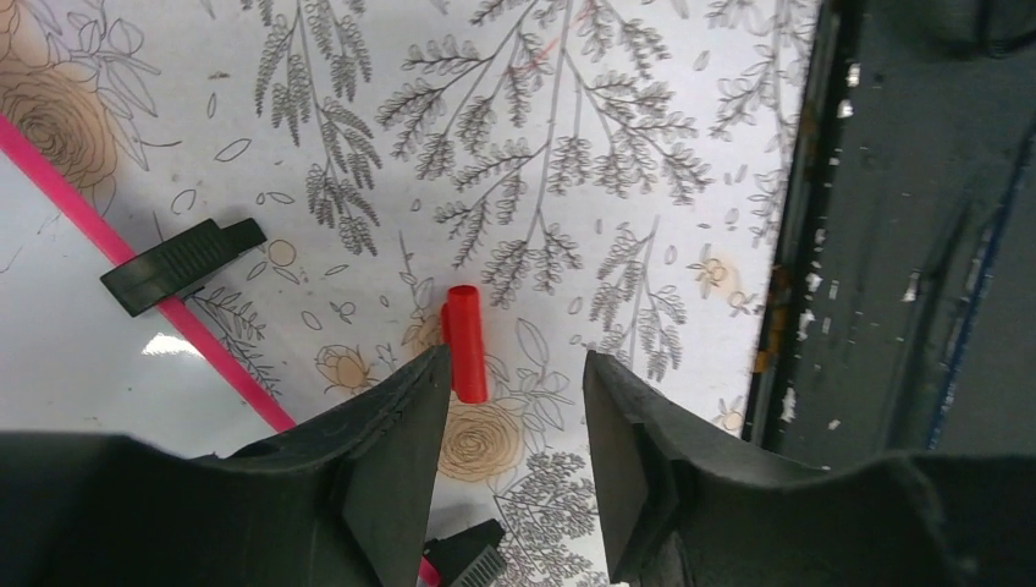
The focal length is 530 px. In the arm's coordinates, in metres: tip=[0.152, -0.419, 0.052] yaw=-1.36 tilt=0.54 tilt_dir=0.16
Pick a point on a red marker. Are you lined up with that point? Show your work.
Red marker: at (462, 314)
Where the gripper would land: (510, 315)
Gap right in the image ≈ -0.017 m
Gap up in the image ≈ 0.003 m
Image right, in the arm's axes = (cos(yaw), sin(yaw)) = (cos(-1.36), sin(-1.36)) = (0.209, -0.978)
Image up, in the arm's axes = (-sin(yaw), cos(yaw)) = (0.978, 0.209)
Move = gap right * image right + gap up * image up = -0.017 * (0.209, -0.978) + 0.003 * (0.978, 0.209) = (-0.001, 0.017) m
Target = tip + move = (0.152, -0.419) + (-0.001, 0.017) = (0.151, -0.402) m
Length of the move = sqrt((-0.001)^2 + 0.017^2) = 0.017 m
Lined up (within 0.02 m)? 0.017 < 0.02, so yes
